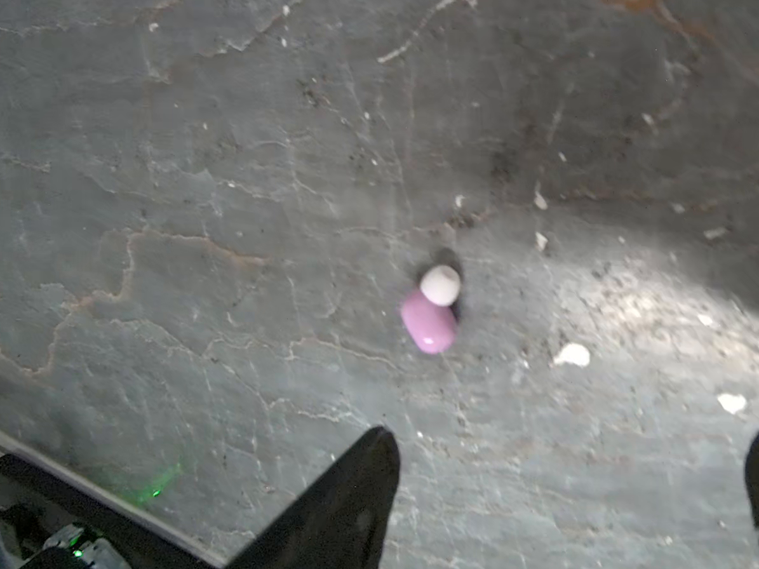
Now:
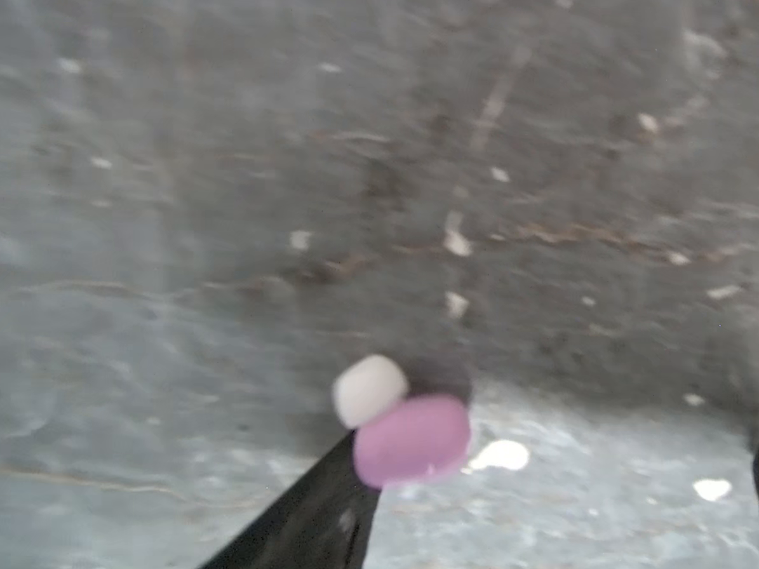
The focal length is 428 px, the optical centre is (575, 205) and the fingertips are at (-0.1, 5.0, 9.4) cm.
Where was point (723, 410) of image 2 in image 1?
[730, 330]
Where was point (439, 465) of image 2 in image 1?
[534, 359]
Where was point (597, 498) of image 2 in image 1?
[642, 400]
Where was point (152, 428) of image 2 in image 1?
[382, 318]
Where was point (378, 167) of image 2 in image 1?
[498, 157]
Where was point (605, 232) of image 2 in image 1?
[628, 191]
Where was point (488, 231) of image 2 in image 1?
[558, 193]
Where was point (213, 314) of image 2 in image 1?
[415, 246]
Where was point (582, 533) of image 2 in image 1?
[633, 430]
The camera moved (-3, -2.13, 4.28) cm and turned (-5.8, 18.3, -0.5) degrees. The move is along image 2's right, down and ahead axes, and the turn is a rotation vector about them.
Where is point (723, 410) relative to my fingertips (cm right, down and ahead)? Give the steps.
Same point in image 1: (730, 330)
Lens distortion: small
With the camera's turn undone = (730, 330) rotated by (5.8, -18.3, 0.5) degrees = (584, 279)
Disparity in x = 584 - 723 = -139 px
Pixels from centre = 584 - 575 = 9 px
Depth = (focal length * move right - pixels from centre * move ahead) / disparity = (428 * (-3) - 9 * 4.28) / (-139) = (-1284 - 38.52) / (-139) = -1322.52 / (-139) = 9.5 cm
Right of the camera: about 3.3 cm
Down from the camera: about 4.3 cm
Offset = (right, down, depth) - fingertips = (3.3, 4.3, 9.5) - (-0.1, 5.0, 9.4) = (3.4, -0.7, 0.1) cm
Between the fingers? maybe
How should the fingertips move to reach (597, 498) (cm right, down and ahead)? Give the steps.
Same point in image 1: (642, 400)
Lens distortion: small
With the camera's turn undone = (642, 400) rotated by (5.8, -18.3, 0.5) degrees = (503, 350)
Disparity in y = 350 - 498 = -148 px
Pixels from centre = 350 - 205 = 145 px
Depth = (focal length * move down - pixels from centre * move ahead) / disparity = (428 * (-2.13) - 145 * 4.28) / (-148) = (-911.64 - 620.6) / (-148) = -1532.24 / (-148) = 10.4 cm
Right of the camera: about 0.5 cm
Down from the camera: about 6.7 cm
Offset = (right, down, depth) - fingertips = (0.5, 6.7, 10.4) - (-0.1, 5.0, 9.4) = (0.6, 1.7, 1.0) cm
Between the fingers? maybe
